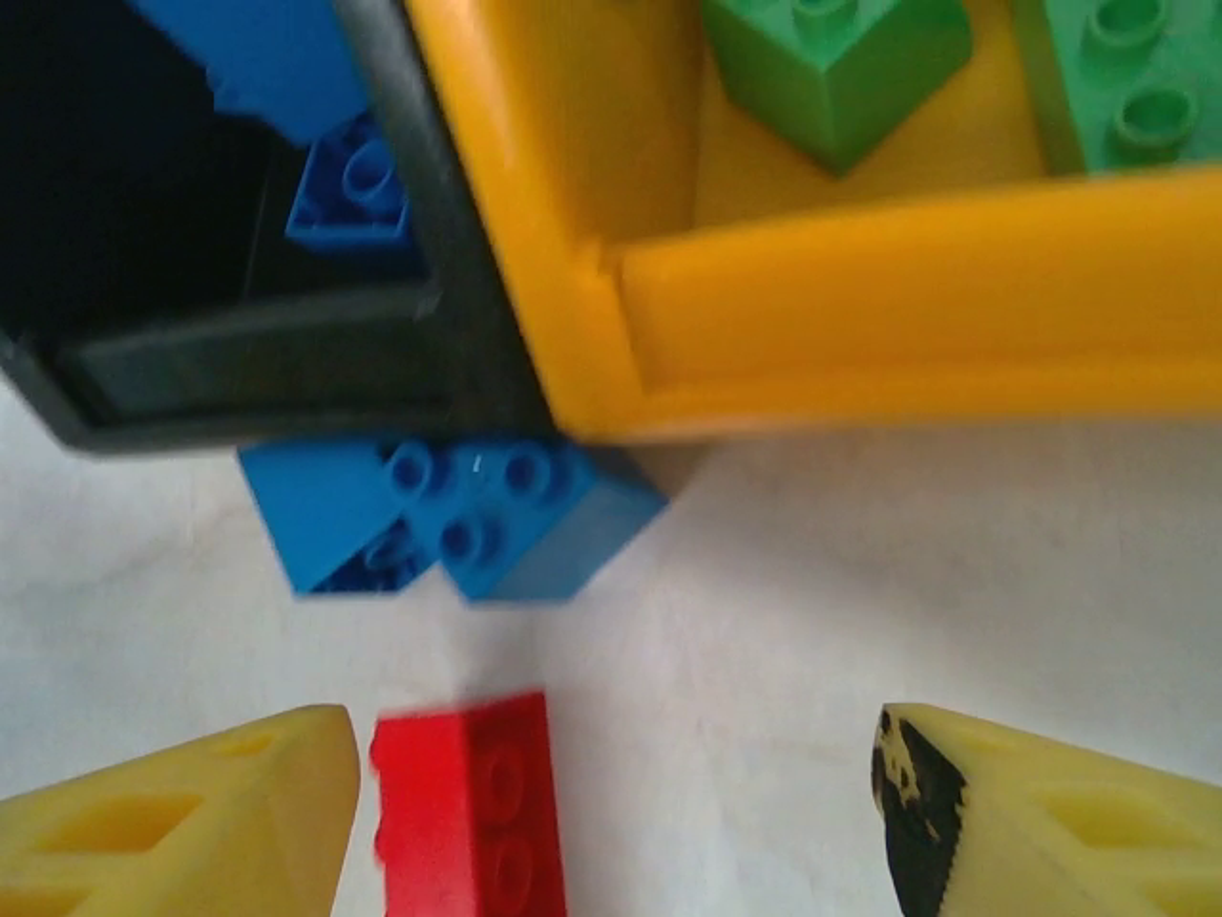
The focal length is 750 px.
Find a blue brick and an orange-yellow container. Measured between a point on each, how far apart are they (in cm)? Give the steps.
Blue brick: at (350, 209), depth: about 15.3 cm
Orange-yellow container: at (707, 285), depth: about 9.6 cm
Difference across the image: about 7.1 cm
Depth difference = 15.3 - 9.6 = 5.7 cm
Distance = sqrt(difference across the image^2 + depth difference^2) = sqrt(7.1^2 + 5.7^2) = 9.1 cm
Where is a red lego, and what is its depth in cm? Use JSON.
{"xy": [468, 831], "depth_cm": 12.6}
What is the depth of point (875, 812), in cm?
13.1
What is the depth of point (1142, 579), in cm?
12.1
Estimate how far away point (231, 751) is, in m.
0.077
